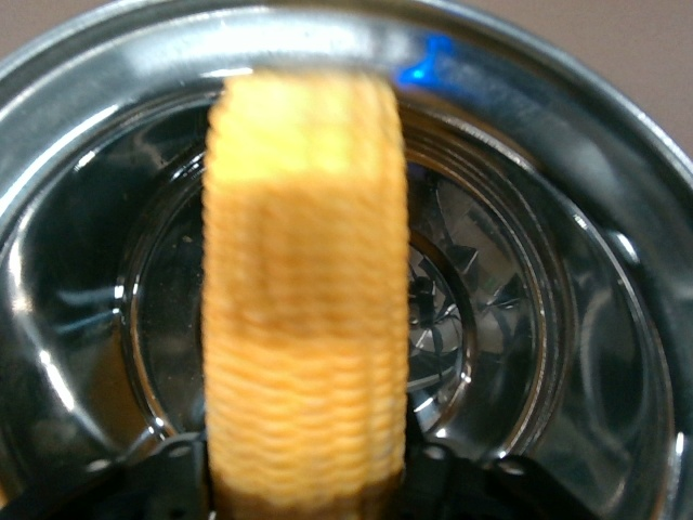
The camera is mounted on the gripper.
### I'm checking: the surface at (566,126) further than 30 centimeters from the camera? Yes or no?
no

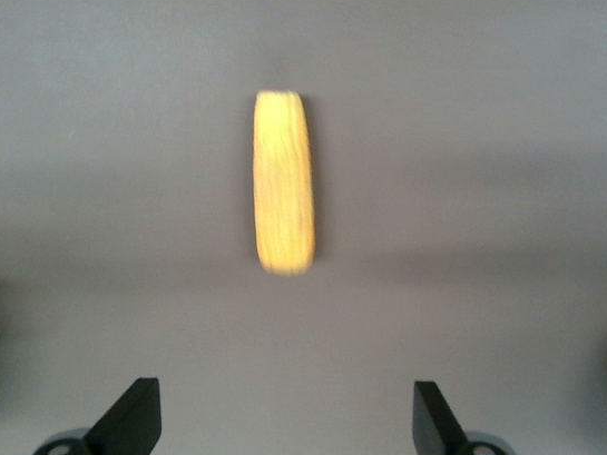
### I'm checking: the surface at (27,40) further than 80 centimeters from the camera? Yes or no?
no

